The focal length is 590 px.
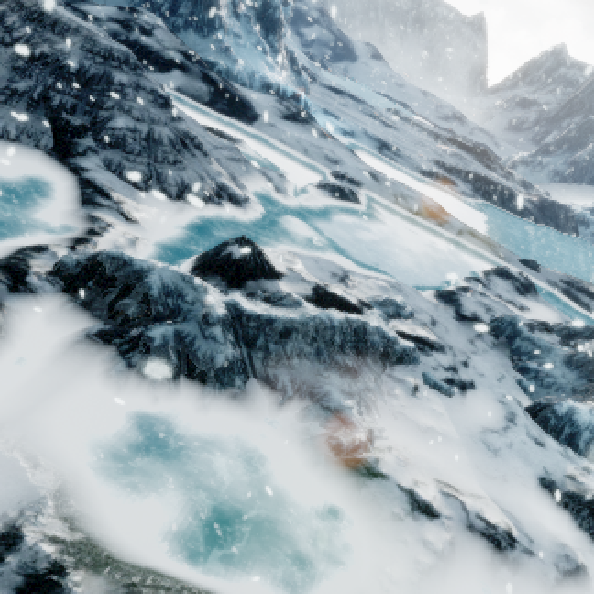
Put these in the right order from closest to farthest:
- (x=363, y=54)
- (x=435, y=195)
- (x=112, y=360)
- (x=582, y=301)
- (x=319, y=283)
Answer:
1. (x=112, y=360)
2. (x=319, y=283)
3. (x=582, y=301)
4. (x=435, y=195)
5. (x=363, y=54)

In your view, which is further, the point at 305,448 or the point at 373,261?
the point at 373,261

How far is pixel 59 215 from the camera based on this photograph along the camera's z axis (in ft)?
24.9

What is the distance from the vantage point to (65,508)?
3989 mm

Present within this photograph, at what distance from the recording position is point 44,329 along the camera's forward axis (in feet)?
18.6

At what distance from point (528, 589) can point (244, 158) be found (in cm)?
1018

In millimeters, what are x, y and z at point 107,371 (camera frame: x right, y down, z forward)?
(-1542, 634, 5326)

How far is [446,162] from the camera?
2982cm

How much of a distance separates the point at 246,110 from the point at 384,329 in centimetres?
1130

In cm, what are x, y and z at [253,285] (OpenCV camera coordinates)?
(-47, -14, 749)

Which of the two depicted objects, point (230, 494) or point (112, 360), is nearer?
point (230, 494)

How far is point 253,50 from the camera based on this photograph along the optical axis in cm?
2346

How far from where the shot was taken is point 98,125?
9.43 m

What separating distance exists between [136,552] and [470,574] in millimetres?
2767

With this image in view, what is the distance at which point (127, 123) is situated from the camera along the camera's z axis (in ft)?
31.6

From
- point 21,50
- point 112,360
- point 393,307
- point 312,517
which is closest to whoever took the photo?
point 312,517

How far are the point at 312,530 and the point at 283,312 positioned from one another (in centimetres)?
252

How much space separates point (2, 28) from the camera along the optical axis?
32.7 ft

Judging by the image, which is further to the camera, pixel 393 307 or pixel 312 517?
pixel 393 307

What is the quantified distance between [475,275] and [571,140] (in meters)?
41.4

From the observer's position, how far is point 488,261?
1618 centimetres

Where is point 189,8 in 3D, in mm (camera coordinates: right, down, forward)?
(-3429, -9834, 21107)

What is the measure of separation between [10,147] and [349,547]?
6.89 metres
